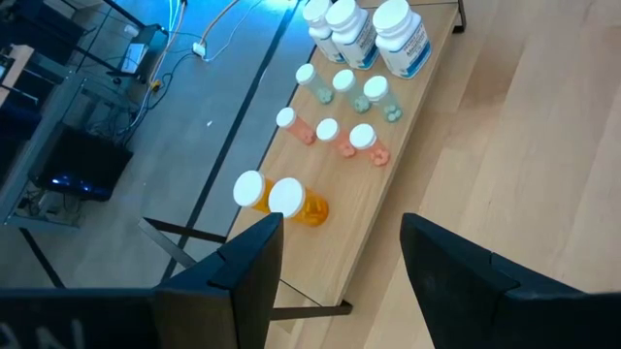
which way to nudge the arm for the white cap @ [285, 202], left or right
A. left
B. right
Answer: A
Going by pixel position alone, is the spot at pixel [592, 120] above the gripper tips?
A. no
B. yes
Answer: B
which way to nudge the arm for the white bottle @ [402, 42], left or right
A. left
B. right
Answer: B
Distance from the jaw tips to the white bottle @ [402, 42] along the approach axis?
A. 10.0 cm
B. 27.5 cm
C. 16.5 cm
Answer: B
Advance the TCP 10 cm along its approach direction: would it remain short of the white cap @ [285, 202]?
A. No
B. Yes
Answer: B
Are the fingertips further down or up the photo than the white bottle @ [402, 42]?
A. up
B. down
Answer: B
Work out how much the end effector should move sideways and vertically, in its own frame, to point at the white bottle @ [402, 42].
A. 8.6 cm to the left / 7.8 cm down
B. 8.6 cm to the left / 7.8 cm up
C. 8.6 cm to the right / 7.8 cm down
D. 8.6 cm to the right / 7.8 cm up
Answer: D
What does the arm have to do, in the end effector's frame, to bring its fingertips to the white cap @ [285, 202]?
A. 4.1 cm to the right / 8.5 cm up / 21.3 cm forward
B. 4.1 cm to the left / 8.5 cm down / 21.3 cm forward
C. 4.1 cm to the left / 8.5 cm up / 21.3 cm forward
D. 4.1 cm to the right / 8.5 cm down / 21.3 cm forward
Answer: B
